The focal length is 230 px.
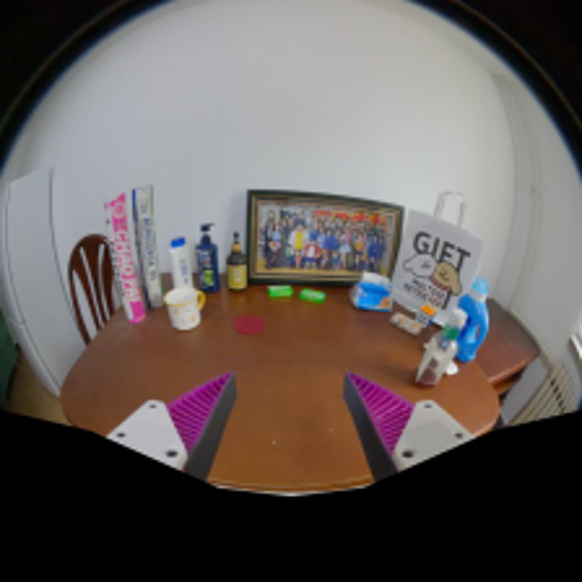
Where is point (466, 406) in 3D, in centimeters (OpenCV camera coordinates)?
(41.6, 28.0, 35.7)

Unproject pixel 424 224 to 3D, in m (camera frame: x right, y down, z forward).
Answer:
(0.438, -0.215, 0.637)

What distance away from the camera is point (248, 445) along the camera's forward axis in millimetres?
314

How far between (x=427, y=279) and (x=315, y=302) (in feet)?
1.305

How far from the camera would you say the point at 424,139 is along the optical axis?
692 mm

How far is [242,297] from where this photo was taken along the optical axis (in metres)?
0.748

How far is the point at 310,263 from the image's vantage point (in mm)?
833

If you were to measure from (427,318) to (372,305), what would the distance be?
194 millimetres

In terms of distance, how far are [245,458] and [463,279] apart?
29.12 inches

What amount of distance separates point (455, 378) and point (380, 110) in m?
0.988

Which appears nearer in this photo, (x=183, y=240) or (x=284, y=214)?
(x=183, y=240)

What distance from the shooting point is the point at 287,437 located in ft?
1.100

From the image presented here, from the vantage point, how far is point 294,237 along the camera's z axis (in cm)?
80.2

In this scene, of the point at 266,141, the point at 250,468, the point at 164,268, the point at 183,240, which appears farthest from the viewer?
the point at 164,268

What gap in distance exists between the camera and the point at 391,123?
2.198 ft

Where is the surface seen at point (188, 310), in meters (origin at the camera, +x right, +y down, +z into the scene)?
(-0.270, 0.054, 0.545)

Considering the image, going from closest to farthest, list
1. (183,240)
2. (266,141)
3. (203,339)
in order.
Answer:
(203,339) → (183,240) → (266,141)

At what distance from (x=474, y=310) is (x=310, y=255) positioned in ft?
1.930

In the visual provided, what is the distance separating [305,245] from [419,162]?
63.9cm

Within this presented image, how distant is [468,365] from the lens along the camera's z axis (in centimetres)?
48.5

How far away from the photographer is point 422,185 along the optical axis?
0.795 m

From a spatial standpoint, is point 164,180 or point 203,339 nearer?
point 203,339

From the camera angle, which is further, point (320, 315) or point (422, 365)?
point (320, 315)
